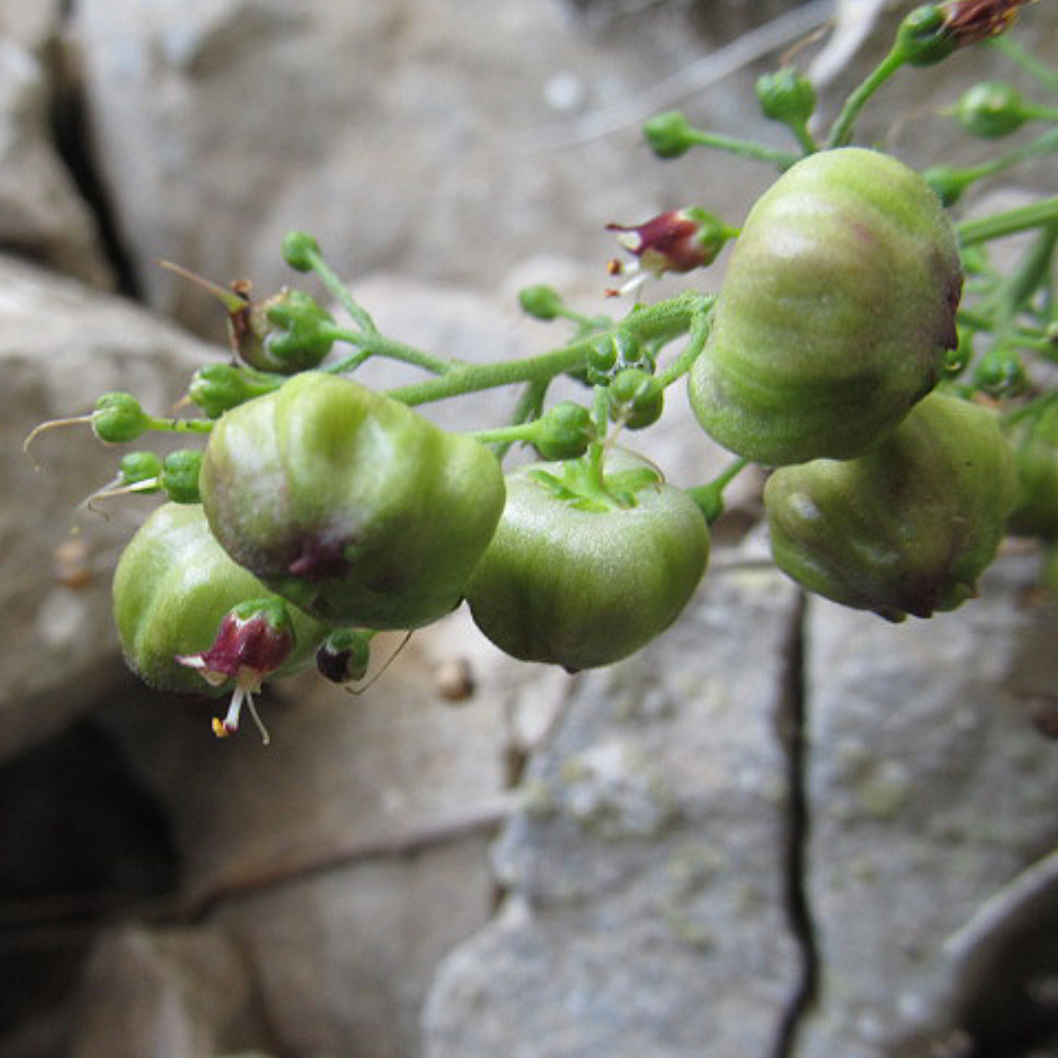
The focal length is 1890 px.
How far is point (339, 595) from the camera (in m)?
0.08
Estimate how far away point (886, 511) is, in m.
0.09
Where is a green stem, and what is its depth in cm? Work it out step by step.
Pixel: (557, 358)
Endpoints: (394, 398), (712, 303)
Apparent span = sqrt((712 - 394)^2 + (398 - 303)^2) = 332 px
True span ≈ 1.7 cm
Depth = focal length * true span / apparent span = 1890 * 1.7 / 332 = 9.7 cm
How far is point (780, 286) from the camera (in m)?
0.08
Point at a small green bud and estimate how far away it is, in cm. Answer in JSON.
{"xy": [228, 387], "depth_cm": 9.3}
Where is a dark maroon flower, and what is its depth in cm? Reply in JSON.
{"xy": [246, 657], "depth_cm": 8.8}
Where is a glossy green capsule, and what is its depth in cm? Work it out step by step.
Pixel: (829, 312)
Endpoints: (756, 460), (902, 164)
Apparent span = sqrt((902 - 756)^2 + (460 - 164)^2) = 330 px
True span ≈ 1.5 cm
Depth = focal length * true span / apparent span = 1890 * 1.5 / 330 = 8.6 cm
